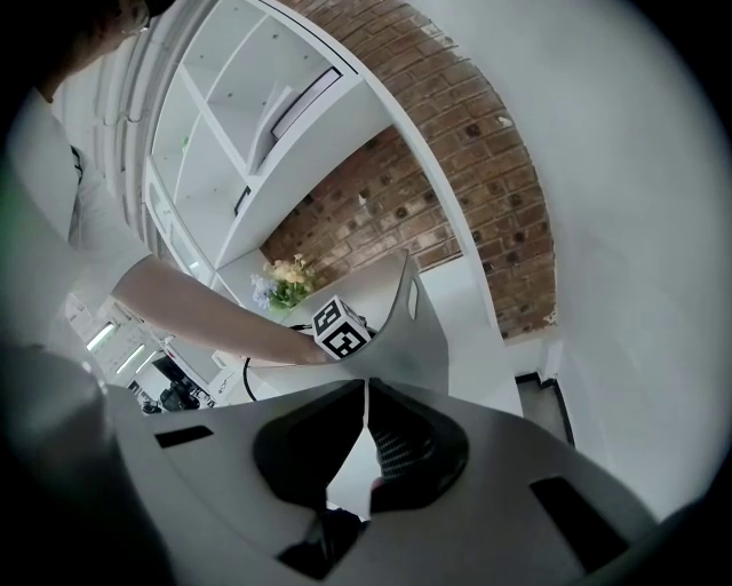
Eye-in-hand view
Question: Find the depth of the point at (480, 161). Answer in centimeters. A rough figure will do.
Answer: approximately 37 cm

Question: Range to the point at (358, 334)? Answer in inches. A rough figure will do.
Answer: approximately 10 in

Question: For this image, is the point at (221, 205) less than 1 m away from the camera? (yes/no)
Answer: yes

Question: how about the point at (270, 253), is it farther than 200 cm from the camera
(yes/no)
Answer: no

